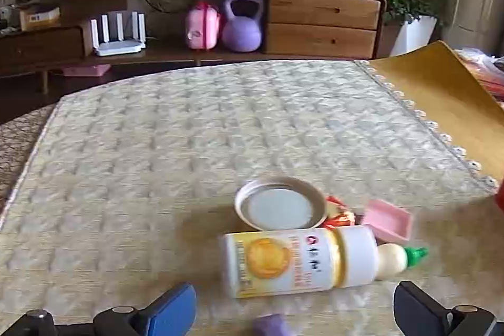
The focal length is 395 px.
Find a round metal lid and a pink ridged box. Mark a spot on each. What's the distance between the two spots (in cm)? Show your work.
Round metal lid: pixel (280, 205), depth ≈ 33.4 cm
Pink ridged box: pixel (387, 219), depth ≈ 35.1 cm
Gap across the image ≈ 9.6 cm
Depth gap = 35.1 − 33.4 = 1.7 cm
Distance = √(gap across the image² + depth gap²) = √(9.6² + 1.7²) = 9.7 cm
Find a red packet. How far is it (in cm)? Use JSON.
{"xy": [340, 214], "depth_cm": 33.6}
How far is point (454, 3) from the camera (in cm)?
167.5
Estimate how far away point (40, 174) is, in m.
0.368
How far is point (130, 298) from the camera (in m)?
0.264
